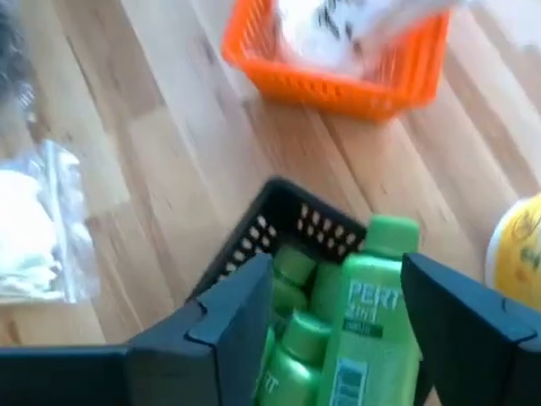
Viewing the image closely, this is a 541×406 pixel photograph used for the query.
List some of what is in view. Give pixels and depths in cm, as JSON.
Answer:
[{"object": "green bottle", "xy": [370, 316], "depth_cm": 13.7}]

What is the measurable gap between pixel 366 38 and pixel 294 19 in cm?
4.4

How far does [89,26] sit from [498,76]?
11.30 inches

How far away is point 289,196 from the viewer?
0.580ft

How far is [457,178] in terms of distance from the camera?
0.219 meters

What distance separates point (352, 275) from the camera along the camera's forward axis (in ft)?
0.473

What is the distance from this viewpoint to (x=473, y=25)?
0.800 ft

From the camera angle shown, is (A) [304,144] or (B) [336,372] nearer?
(B) [336,372]

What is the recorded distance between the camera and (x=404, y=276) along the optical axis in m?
0.100

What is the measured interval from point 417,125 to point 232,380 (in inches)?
8.26

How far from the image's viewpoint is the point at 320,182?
22.8cm

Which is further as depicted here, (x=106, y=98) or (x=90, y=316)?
(x=106, y=98)

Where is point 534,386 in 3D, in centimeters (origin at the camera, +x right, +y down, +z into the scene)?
(3.9, 2.7, 5.0)

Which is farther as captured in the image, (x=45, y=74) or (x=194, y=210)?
(x=45, y=74)

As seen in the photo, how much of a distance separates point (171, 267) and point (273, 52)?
14.1 cm

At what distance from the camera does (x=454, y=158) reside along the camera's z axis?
222 mm

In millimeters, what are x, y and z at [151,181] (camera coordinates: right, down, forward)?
(-74, -14, 239)

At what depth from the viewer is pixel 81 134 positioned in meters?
0.250
